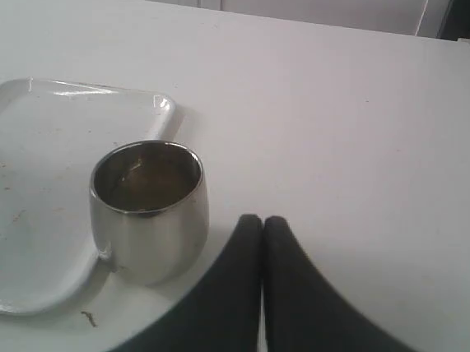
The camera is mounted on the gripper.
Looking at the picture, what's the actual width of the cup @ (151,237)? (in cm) 7.3 cm
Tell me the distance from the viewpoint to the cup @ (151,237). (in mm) 252 mm
